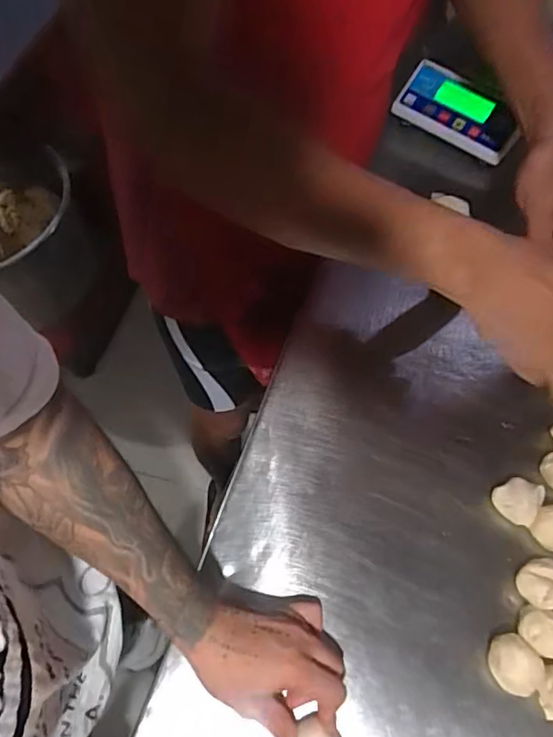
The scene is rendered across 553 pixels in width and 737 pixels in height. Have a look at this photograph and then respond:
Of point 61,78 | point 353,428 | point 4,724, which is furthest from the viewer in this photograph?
point 61,78

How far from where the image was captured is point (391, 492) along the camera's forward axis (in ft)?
1.82

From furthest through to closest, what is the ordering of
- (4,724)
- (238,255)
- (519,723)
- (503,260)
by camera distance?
(238,255) → (519,723) → (503,260) → (4,724)

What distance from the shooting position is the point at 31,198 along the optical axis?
128.0cm

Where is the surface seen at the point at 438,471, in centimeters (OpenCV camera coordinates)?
(17.1, 10.8, 57.0)

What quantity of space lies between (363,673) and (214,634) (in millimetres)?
151

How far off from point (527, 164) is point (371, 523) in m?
0.37

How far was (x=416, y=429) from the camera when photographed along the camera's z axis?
0.59m

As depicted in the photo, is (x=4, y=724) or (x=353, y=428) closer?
(x=4, y=724)

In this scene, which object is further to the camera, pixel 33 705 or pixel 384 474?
pixel 384 474

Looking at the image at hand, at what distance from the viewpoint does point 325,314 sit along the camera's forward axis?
70.6 centimetres

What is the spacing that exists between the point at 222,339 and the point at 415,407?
302mm

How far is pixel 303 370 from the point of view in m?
0.61

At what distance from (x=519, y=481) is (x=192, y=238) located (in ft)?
1.52

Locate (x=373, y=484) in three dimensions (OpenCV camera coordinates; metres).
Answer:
(0.100, 0.120, 0.559)

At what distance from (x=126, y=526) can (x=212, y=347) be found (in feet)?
1.37

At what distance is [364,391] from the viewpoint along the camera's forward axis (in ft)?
1.99

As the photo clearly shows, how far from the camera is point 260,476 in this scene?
55.9cm

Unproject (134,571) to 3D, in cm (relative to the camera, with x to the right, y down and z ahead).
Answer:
(-10.5, 15.0, 39.8)

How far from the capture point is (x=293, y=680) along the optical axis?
424 mm

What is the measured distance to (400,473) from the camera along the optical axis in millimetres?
565

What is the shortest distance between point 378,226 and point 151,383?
1.02 metres

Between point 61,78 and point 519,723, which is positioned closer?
point 519,723
